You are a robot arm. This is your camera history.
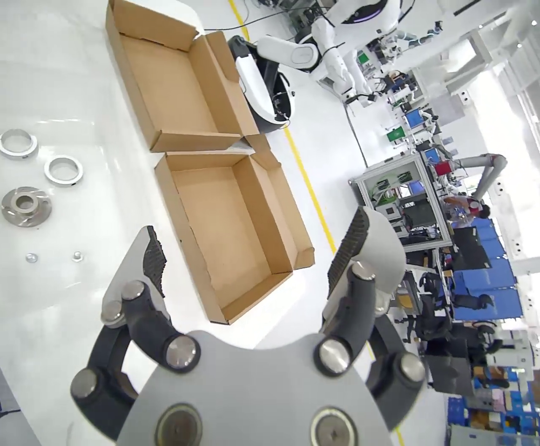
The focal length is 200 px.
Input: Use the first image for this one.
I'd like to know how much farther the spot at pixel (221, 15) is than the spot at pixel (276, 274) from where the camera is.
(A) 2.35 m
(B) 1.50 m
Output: (B)
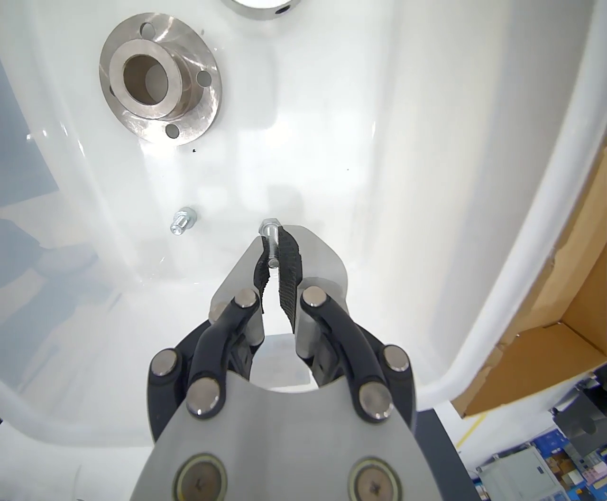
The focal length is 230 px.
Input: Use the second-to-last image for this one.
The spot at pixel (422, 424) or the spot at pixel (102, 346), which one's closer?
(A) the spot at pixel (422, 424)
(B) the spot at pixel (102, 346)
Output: (B)
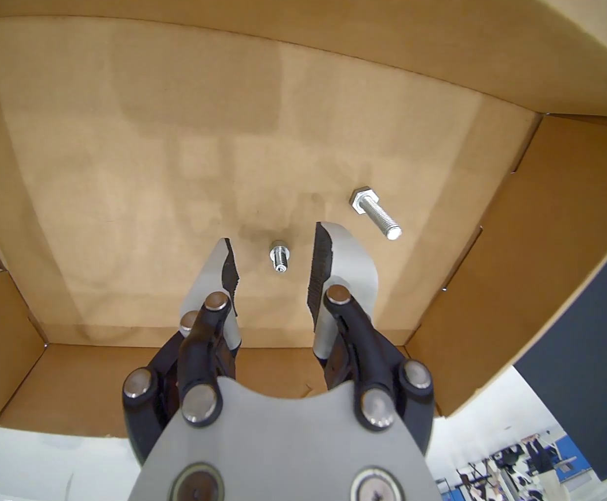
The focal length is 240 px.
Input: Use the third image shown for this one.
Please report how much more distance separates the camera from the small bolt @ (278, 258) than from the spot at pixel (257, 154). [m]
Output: 0.02 m
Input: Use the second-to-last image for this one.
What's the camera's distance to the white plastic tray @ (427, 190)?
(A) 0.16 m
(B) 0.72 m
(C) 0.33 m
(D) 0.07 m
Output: (A)
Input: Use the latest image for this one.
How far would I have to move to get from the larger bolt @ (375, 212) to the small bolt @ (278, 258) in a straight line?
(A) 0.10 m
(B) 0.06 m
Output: (B)
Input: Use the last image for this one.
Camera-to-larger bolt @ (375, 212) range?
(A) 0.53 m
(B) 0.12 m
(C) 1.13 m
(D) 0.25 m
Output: (B)
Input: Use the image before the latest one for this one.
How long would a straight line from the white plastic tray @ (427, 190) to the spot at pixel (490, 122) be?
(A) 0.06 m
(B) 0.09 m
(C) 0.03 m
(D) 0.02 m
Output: (A)
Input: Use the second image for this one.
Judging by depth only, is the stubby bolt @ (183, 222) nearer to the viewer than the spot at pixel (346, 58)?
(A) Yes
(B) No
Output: (B)
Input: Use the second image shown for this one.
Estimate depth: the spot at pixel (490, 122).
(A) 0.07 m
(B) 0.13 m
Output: (B)
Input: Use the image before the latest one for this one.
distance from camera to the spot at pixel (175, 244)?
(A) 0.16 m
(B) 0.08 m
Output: (A)
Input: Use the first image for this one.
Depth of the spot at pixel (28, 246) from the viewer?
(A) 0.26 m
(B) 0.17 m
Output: (A)
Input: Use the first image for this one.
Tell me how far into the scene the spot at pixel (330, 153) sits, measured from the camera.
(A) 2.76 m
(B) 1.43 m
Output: (A)
